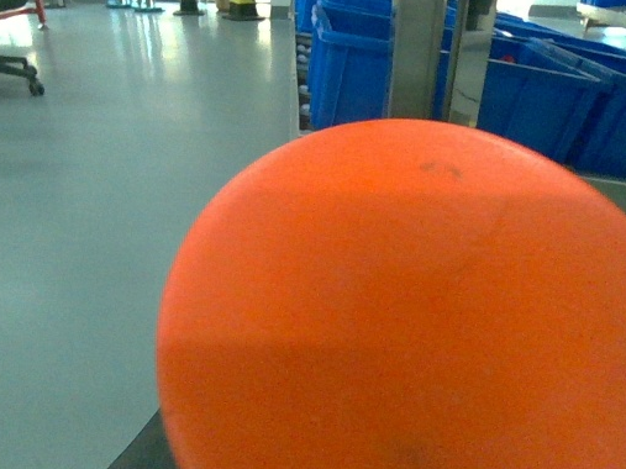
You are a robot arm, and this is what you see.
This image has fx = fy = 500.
Between the point at (x=315, y=421) and the point at (x=420, y=33), the one more in the foreground is the point at (x=315, y=421).
The straight-line distance between the big orange round capacitor at (x=429, y=321) and the point at (x=532, y=238) is 0.020 metres.
The z-distance from the camera to the point at (x=251, y=374) is 0.064 metres.
